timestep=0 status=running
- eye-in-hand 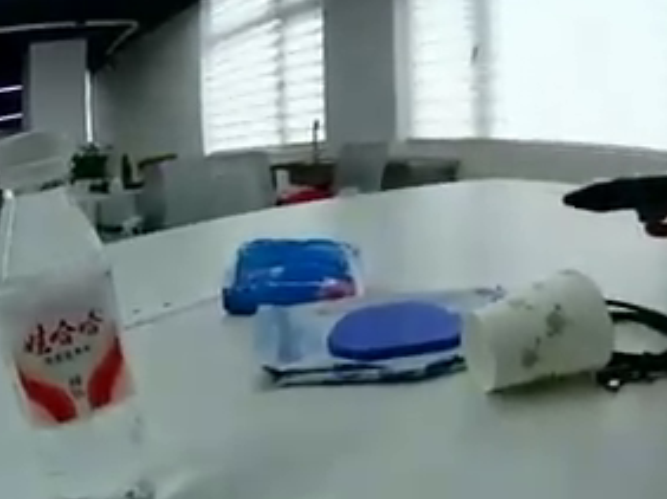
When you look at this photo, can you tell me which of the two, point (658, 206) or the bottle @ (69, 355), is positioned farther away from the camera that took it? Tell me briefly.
That would be point (658, 206).

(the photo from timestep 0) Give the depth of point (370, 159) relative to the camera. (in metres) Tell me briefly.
About 2.53 metres.

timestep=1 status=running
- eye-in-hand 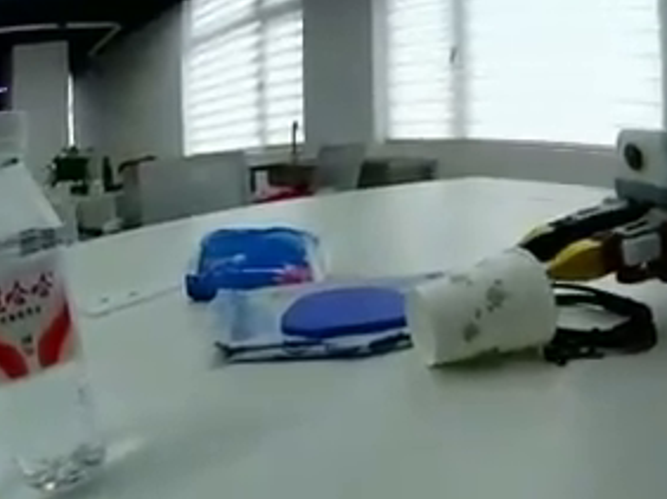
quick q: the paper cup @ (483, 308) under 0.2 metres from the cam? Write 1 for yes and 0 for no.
0

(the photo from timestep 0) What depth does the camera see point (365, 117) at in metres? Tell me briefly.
It's roughly 3.19 metres from the lens.

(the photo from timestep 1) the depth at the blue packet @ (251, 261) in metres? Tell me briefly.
Roughly 0.51 metres.

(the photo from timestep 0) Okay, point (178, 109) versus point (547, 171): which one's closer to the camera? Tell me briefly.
Point (547, 171), it seems.

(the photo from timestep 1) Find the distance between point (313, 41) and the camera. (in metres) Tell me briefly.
Point (313, 41) sits about 3.31 metres away.

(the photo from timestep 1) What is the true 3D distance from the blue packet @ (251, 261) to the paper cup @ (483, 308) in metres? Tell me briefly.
0.28 metres or so.

